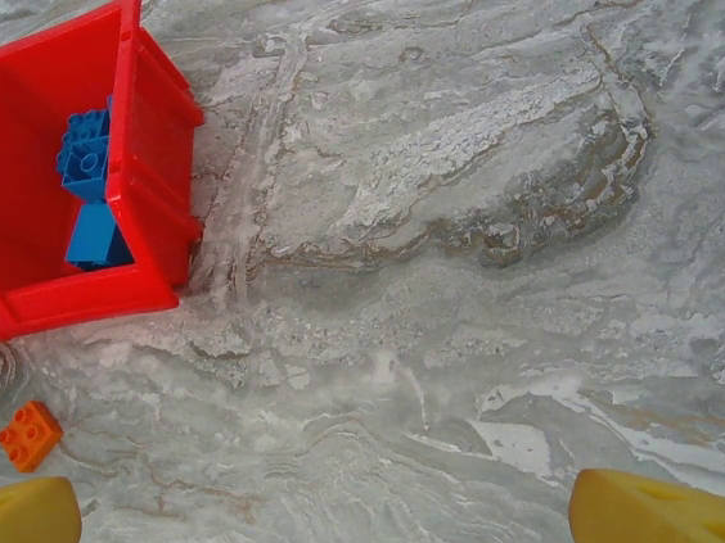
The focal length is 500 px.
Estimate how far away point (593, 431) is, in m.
0.212
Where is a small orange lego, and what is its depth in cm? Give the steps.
Pixel: (30, 433)
Edges: (12, 418), (47, 454)
Span in the image = sqrt((47 - 12)**2 + (454 - 418)**2) = 50 px
Physical span ~ 3.2 cm
Distance = focal length * physical span / span in the image = 500 * 3.2 / 50 = 32.0 cm
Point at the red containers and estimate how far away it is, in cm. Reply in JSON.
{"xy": [149, 123], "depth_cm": 27.8}
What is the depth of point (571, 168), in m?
0.251
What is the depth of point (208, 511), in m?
0.259
